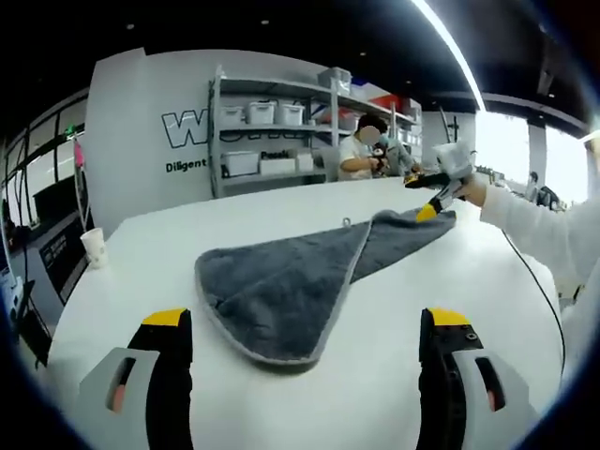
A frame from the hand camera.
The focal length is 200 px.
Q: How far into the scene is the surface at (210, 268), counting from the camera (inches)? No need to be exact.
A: 12 inches
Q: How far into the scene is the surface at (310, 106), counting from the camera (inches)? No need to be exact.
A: 109 inches
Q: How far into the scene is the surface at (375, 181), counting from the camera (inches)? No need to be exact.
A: 51 inches
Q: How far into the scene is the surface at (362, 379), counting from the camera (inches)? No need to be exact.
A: 5 inches
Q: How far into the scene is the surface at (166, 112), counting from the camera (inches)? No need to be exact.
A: 67 inches
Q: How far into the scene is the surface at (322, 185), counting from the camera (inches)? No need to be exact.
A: 44 inches
